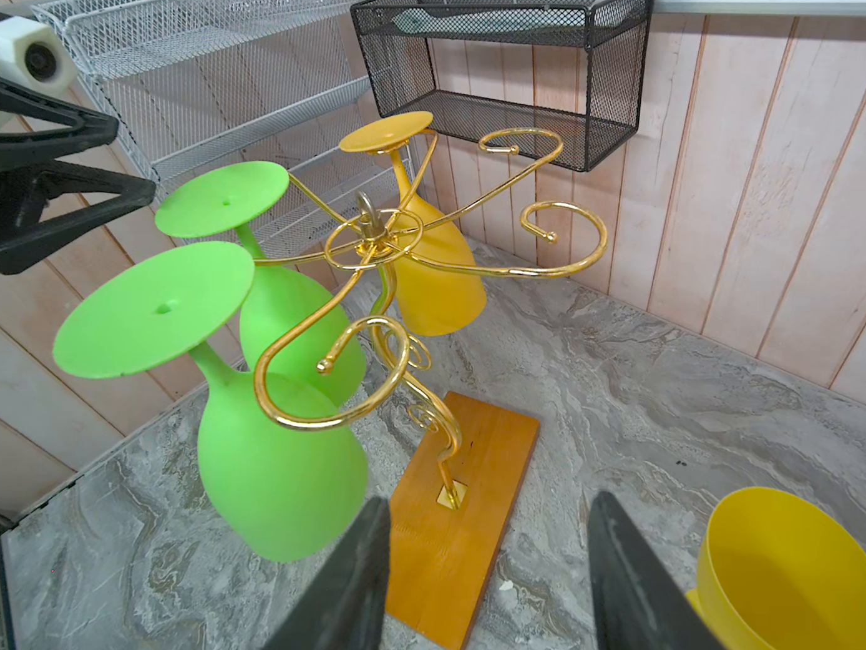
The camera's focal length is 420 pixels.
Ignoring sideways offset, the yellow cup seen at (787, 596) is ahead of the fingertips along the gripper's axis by 9.8cm.
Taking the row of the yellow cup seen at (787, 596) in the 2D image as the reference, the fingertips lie above it.
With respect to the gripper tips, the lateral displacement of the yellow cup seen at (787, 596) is 19.6cm right.
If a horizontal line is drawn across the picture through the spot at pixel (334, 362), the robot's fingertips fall below it.
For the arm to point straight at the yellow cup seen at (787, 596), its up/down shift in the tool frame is 20.6cm down.
